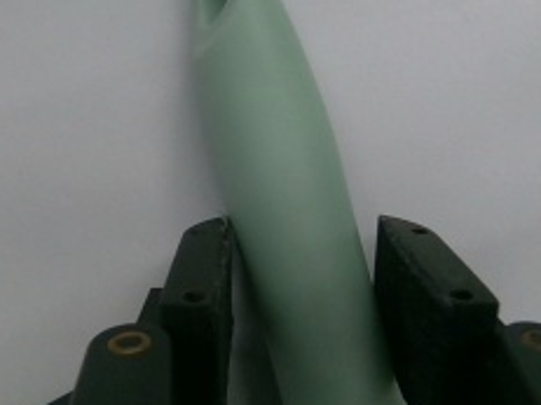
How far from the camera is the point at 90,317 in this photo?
0.102 metres

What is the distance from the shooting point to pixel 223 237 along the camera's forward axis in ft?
0.287

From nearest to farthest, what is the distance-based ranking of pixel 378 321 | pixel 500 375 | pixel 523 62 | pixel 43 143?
1. pixel 500 375
2. pixel 378 321
3. pixel 43 143
4. pixel 523 62

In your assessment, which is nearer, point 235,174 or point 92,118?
point 235,174

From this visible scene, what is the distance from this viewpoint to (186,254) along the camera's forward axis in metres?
0.082

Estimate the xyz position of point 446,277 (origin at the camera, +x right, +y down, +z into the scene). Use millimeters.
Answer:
(26, 11, 76)

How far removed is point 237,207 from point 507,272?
69 millimetres

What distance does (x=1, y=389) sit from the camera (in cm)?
9.6

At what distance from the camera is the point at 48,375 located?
0.322 ft

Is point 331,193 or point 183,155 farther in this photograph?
point 183,155

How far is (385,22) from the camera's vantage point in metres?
0.128

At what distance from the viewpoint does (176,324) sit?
0.070m

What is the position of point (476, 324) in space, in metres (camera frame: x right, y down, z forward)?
(0.028, 0.017, 0.071)

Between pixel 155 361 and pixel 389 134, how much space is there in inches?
3.17

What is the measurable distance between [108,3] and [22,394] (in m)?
0.087

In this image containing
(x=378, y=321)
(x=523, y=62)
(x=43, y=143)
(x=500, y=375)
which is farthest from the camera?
(x=523, y=62)

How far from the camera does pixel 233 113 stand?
8.9 centimetres

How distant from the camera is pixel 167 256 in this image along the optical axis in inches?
4.22

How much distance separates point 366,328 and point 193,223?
1.74 inches

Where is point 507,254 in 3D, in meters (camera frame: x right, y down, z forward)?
(0.055, 0.012, 0.120)

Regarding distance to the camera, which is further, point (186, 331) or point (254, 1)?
point (254, 1)

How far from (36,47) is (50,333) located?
62 millimetres

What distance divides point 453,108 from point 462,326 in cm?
7.0
